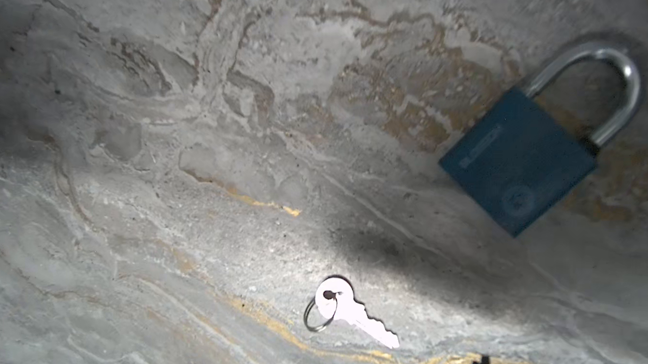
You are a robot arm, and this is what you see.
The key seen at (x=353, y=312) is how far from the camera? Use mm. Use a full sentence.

The camera is separated from the key seen at (x=353, y=312) by 151mm.

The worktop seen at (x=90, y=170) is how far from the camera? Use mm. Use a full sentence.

The camera is separated from the worktop seen at (x=90, y=170) by 182mm.

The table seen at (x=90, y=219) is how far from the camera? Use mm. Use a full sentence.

The camera is separated from the table seen at (x=90, y=219) by 189mm.

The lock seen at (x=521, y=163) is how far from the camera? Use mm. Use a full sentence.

The camera is separated from the lock seen at (x=521, y=163) by 109mm.

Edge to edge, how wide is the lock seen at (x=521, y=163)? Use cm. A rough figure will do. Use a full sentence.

The real-world width of the lock seen at (x=521, y=163) is close to 4cm.

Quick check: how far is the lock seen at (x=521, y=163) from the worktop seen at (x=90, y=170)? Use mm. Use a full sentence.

The lock seen at (x=521, y=163) and the worktop seen at (x=90, y=170) are 213mm apart.

